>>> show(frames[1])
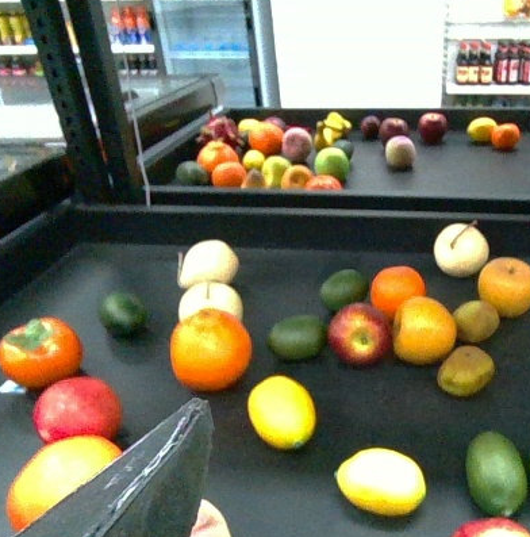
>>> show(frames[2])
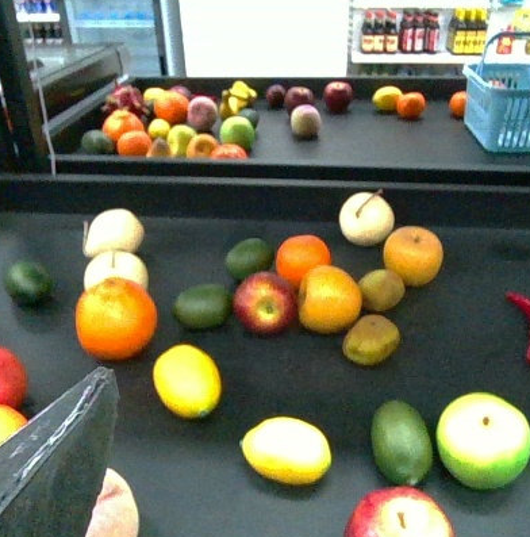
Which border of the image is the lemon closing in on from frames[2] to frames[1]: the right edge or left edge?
right edge
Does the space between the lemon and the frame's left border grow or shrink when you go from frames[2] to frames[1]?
grow
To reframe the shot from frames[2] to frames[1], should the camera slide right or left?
left
